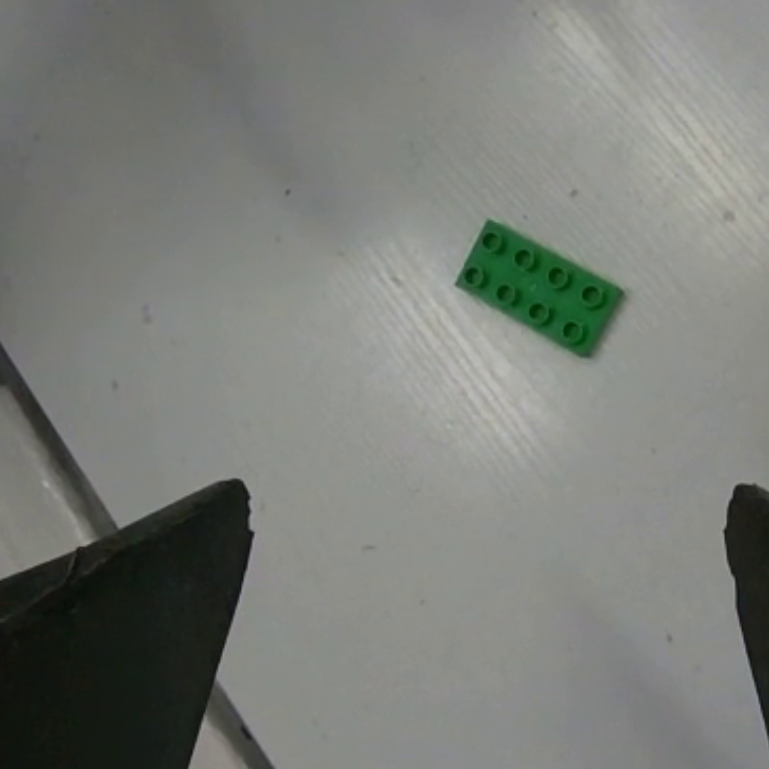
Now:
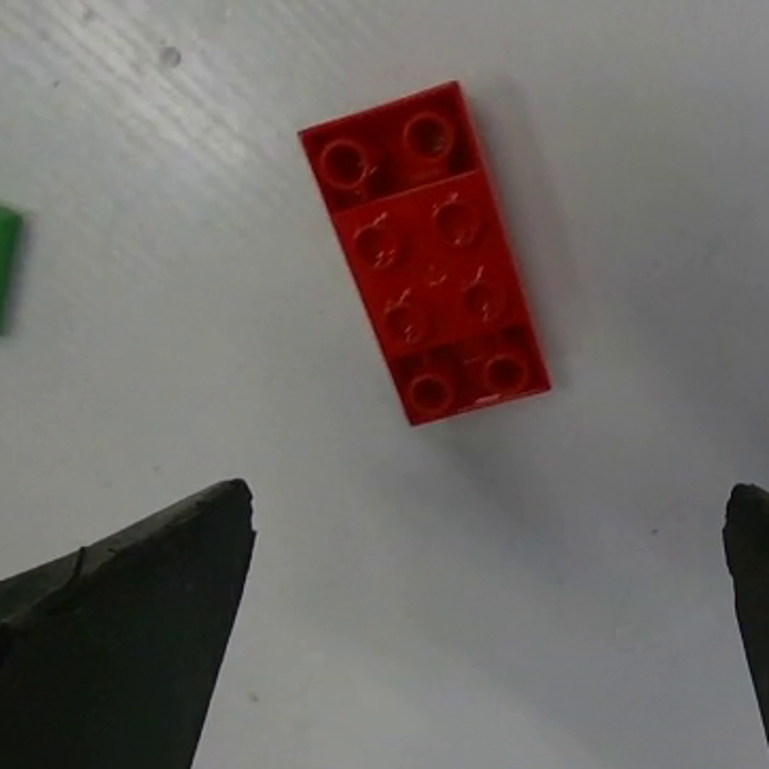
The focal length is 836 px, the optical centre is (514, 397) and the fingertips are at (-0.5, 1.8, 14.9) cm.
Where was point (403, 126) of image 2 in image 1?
out of view
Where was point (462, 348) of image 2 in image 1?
out of view
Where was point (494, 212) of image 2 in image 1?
out of view
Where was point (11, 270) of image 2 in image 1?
[611, 318]
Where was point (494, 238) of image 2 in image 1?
out of view
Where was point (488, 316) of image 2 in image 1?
out of view
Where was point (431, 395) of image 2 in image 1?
out of view
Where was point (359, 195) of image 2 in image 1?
out of view
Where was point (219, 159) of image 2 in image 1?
[741, 269]
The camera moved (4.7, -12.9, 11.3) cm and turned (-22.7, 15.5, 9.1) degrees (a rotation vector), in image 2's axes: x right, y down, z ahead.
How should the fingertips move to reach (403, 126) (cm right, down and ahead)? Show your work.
Match in image 1: out of view, so can't triangulate
Estimated depth ≈ 15.4 cm
Right of the camera = (x - centre x) · depth / focal length = (403 - 514) · 15.4 / 836 = -2.0 cm
Down from the camera = (y - centre y) · depth / focal length = (126 - 397) · 15.4 / 836 = -5.0 cm
Offset = (right, down, depth) - fingertips = (-2.0, -5.0, 15.4) - (-0.5, 1.8, 14.9) = (-1.5, -6.8, 0.5) cm
Between the fingers? no
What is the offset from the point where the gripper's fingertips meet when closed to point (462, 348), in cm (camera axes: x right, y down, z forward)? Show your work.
Match in image 1: out of view, so can't triangulate
Estimated depth ≈ 17.2 cm
Right of the camera = (x - centre x) · depth / focal length = (462 - 514) · 17.2 / 836 = -1.1 cm
Down from the camera = (y - centre y) · depth / focal length = (348 - 397) · 17.2 / 836 = -1.0 cm
Offset = (right, down, depth) - fingertips = (-1.1, -1.0, 17.2) - (-0.5, 1.8, 14.9) = (-0.6, -2.8, 2.3) cm
Between the fingers? no
